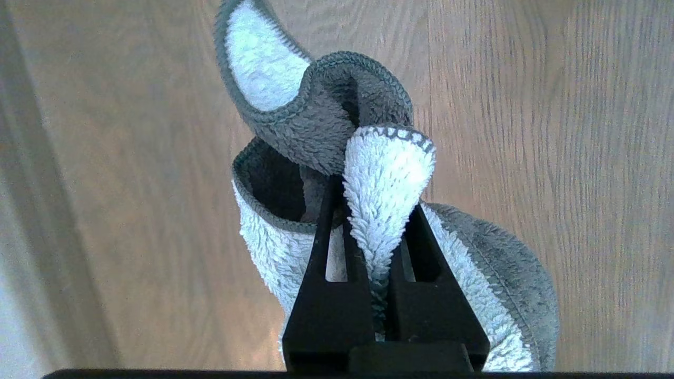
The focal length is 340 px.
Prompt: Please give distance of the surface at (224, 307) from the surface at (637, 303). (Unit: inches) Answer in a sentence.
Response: From the surface at (224, 307) to the surface at (637, 303) it is 18.3 inches.

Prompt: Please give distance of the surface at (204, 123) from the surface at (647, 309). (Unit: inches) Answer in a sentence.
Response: From the surface at (204, 123) to the surface at (647, 309) it is 20.6 inches.

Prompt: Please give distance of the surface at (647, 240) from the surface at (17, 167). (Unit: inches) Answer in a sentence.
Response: From the surface at (647, 240) to the surface at (17, 167) it is 24.5 inches.

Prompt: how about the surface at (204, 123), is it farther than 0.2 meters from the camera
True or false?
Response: True.

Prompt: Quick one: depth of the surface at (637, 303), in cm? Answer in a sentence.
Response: The depth of the surface at (637, 303) is 38.5 centimeters.

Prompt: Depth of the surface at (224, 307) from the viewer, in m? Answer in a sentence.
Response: The camera sees the surface at (224, 307) at a depth of 0.372 meters.

